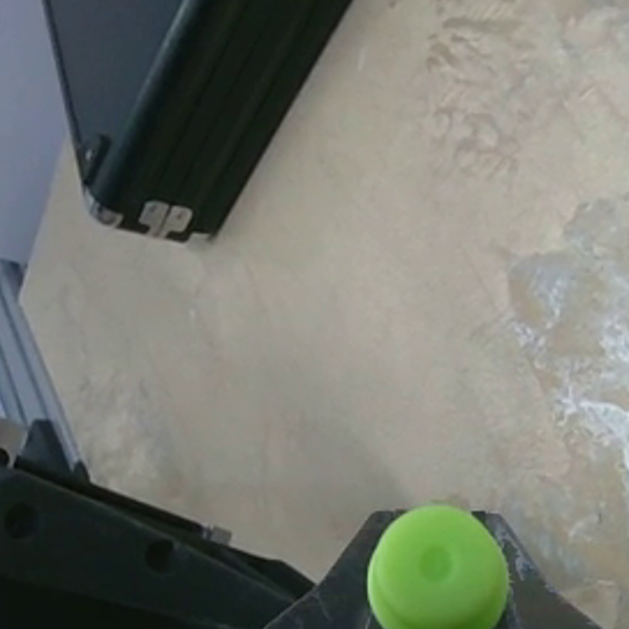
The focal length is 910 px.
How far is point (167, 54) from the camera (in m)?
0.369
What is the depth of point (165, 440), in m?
0.475
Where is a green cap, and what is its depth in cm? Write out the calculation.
Location: (440, 576)
Opposite edges: (368, 578), (507, 578)
Size in pixels = 507 − 368 = 139 px
Real size ≈ 1.3 cm
Distance from the camera = focal length × real size ÷ size in pixels = 910 × 1.3 ÷ 139 = 8.5 cm
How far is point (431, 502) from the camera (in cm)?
30.9
